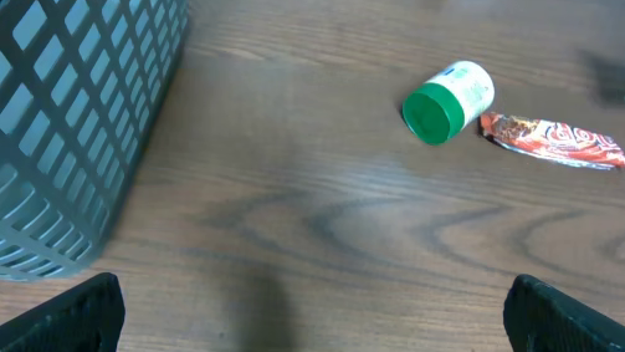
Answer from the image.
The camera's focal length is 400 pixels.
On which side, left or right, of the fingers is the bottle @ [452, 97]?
right

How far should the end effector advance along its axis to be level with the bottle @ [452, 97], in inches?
13.1

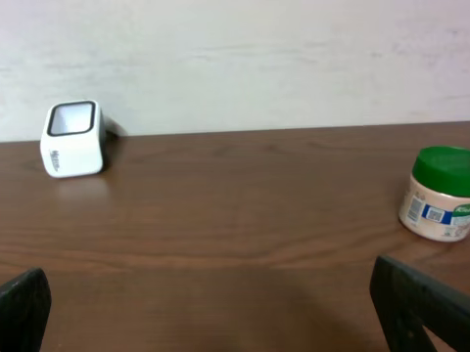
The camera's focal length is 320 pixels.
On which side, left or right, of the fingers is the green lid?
right

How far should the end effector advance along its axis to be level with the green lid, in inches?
8.1

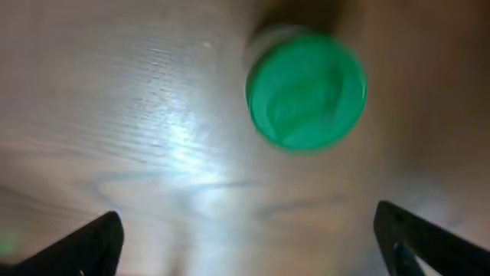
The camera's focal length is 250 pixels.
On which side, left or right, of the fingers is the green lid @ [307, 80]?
right

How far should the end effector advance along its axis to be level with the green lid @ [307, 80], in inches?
2.4

